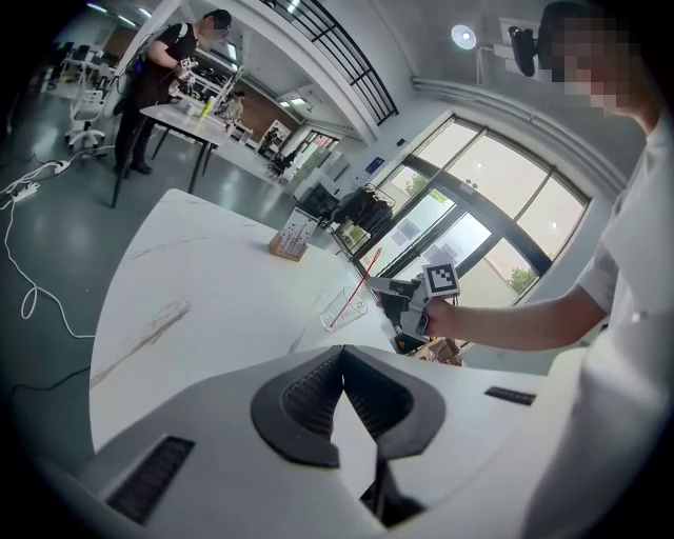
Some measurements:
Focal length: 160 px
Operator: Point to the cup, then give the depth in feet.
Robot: <344, 308>, 1.2 ft
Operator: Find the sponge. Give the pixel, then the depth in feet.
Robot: There isn't a sponge in this view.
